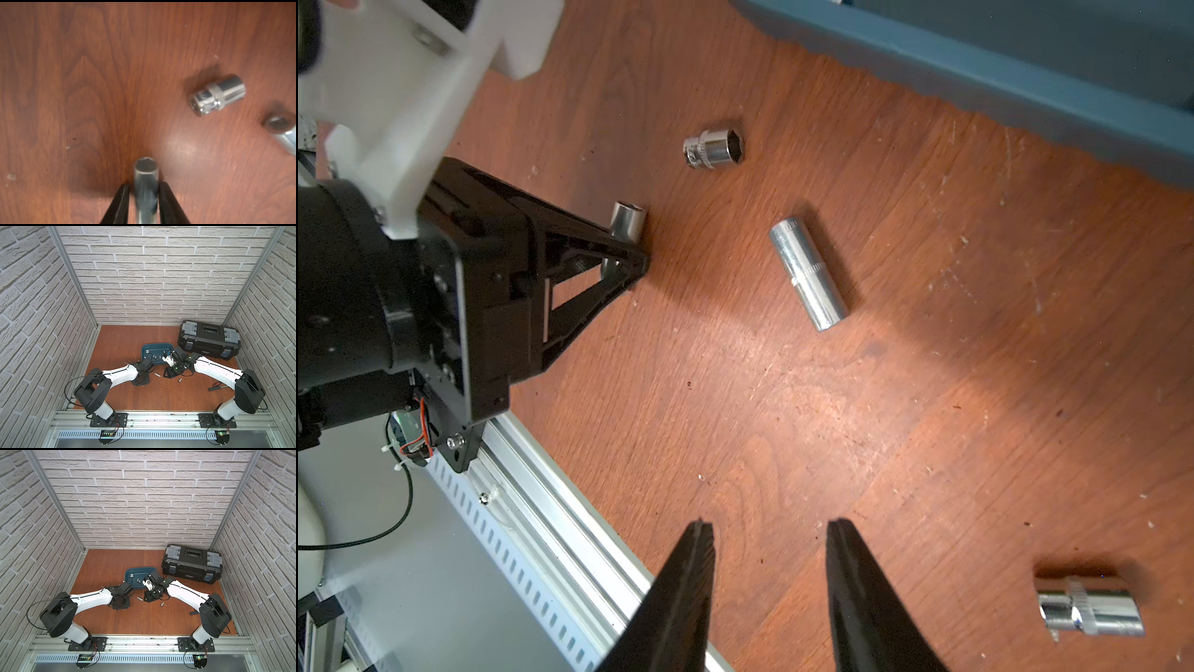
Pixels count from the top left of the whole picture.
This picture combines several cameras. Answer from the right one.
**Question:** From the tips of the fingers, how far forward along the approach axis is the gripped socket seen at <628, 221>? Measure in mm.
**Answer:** 143 mm.

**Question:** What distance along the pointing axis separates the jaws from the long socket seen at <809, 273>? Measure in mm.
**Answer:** 90 mm.

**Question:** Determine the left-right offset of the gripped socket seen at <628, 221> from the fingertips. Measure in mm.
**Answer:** Left: 82 mm.

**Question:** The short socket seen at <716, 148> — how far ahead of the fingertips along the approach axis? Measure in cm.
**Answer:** 12.3 cm.

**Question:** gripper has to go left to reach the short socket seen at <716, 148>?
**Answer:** Yes.

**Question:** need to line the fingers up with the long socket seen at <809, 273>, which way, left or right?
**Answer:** Right.

